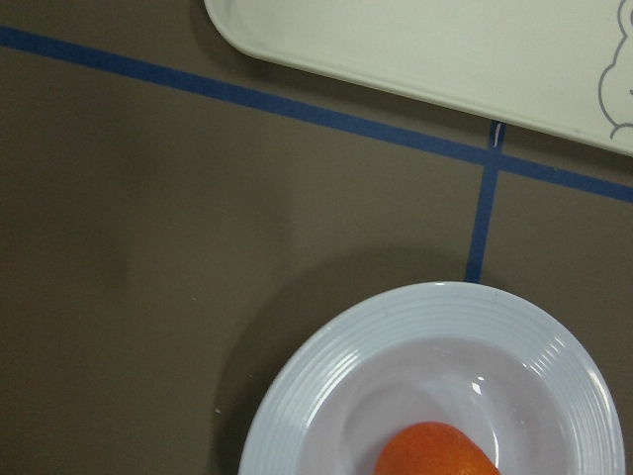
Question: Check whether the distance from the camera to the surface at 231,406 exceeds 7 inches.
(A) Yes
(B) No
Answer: A

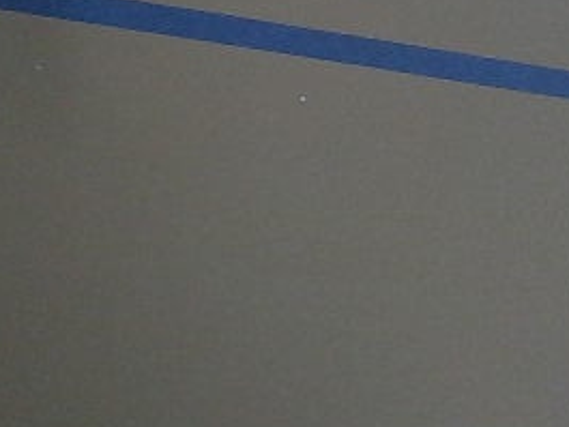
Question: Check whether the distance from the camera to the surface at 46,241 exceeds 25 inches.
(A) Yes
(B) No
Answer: B

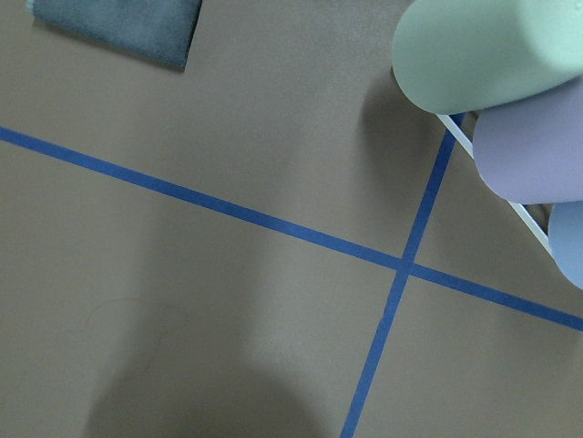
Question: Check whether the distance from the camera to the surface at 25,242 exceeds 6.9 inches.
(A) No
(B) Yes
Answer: B

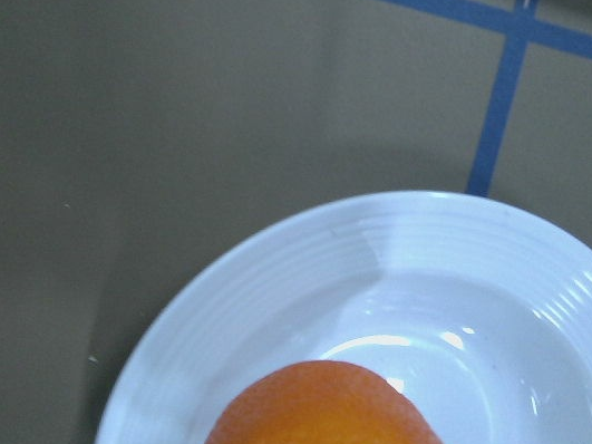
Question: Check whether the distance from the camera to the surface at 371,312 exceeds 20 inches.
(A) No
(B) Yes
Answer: A

